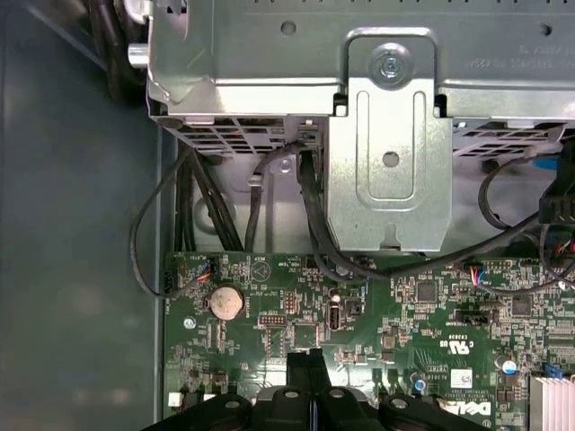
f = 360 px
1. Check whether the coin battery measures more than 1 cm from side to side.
Yep
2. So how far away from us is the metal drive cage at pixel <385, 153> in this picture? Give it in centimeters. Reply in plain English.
Maybe 13.8 cm.
